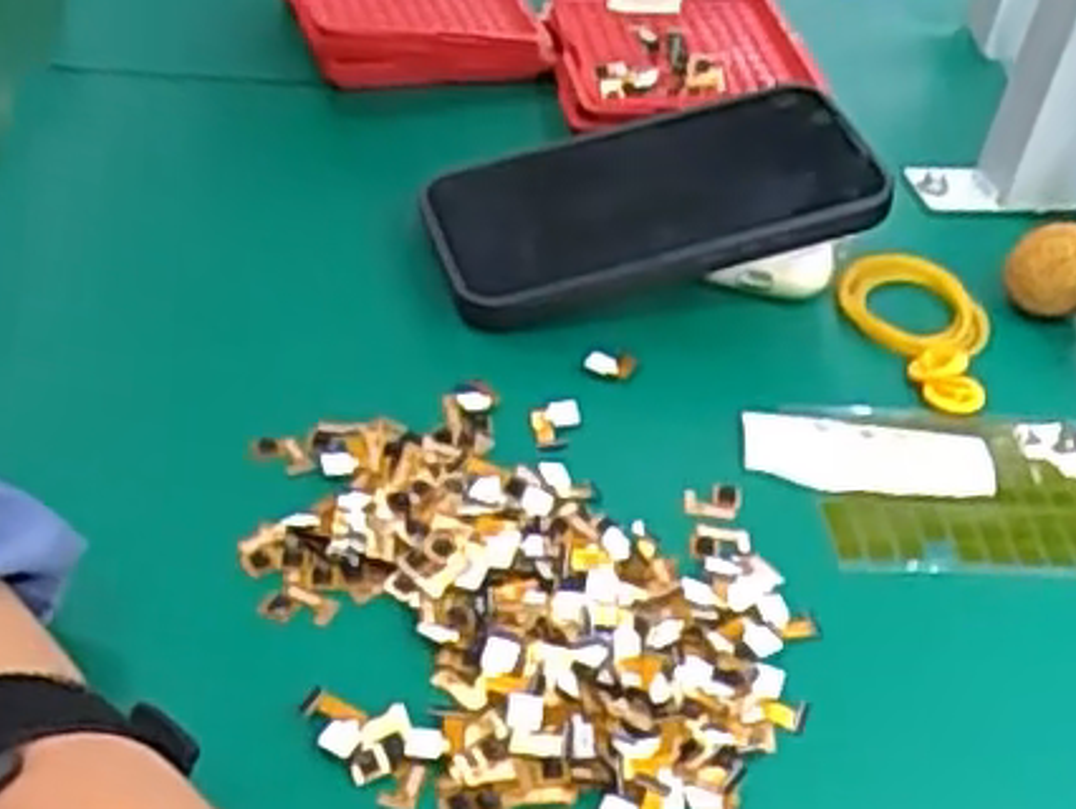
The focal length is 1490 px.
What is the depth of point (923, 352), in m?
0.537
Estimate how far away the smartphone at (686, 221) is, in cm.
53.8
